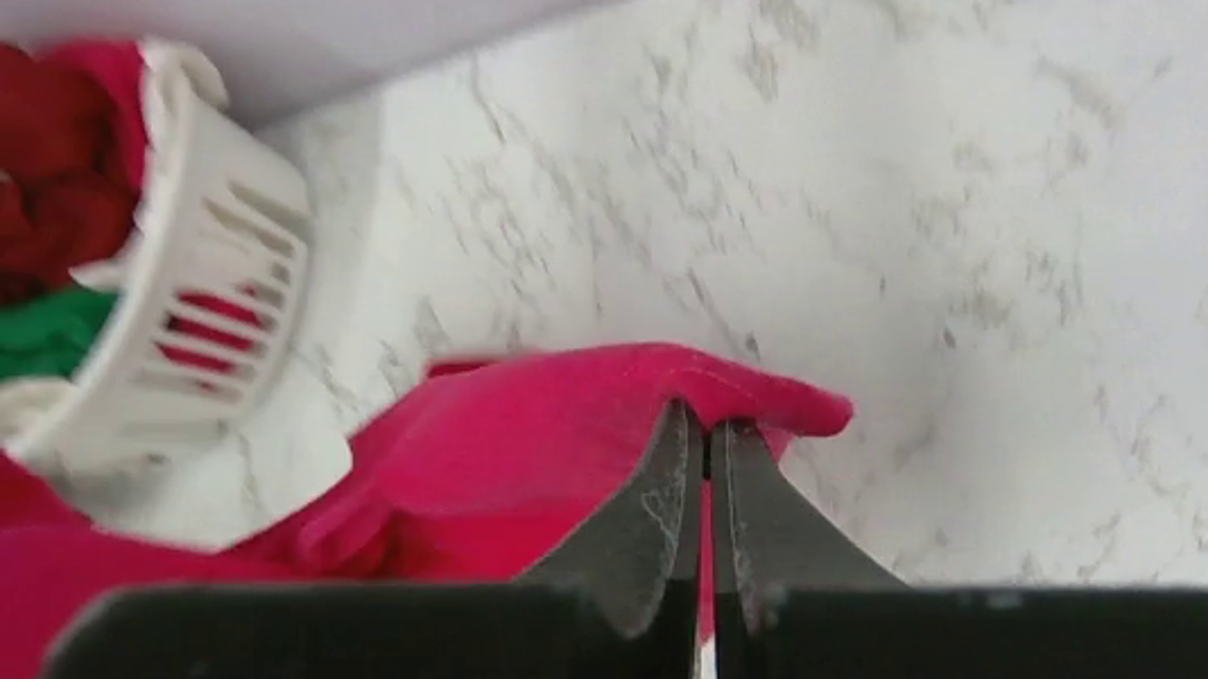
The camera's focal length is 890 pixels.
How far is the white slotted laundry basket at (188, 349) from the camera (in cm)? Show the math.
True size ≈ 28.4 cm
Opposite edges: (109, 474), (268, 149)
Apparent size = √((268 - 109)² + (474 - 149)²) = 362 px
Depth = focal length × true size / apparent size = 890 × 28.4 / 362 = 69.8 cm
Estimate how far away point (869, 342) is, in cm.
56.5
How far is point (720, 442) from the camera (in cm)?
12.2
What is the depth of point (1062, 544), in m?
0.490
